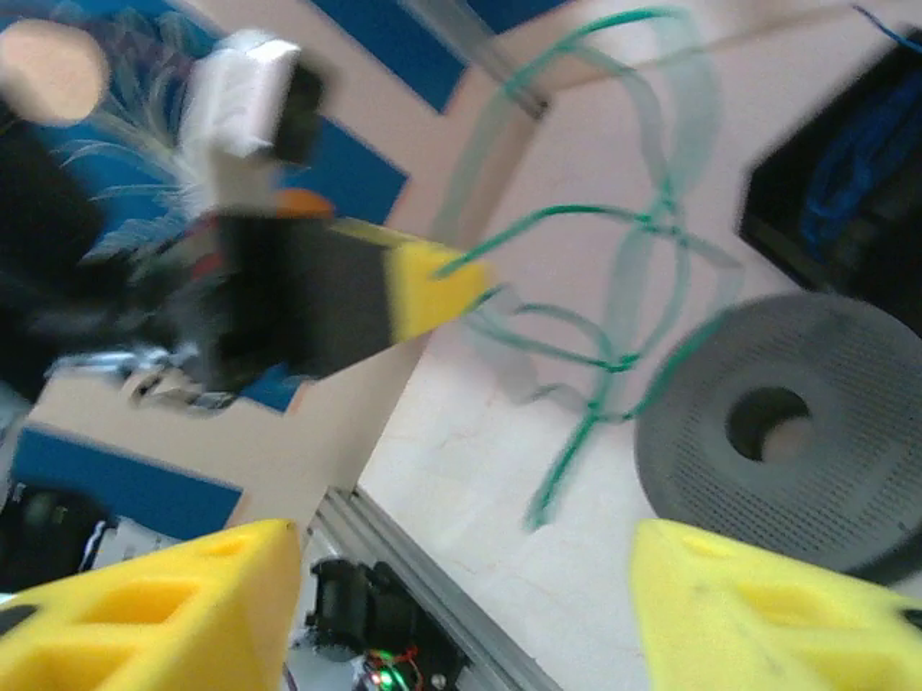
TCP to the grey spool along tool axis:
0.258 m
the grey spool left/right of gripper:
right
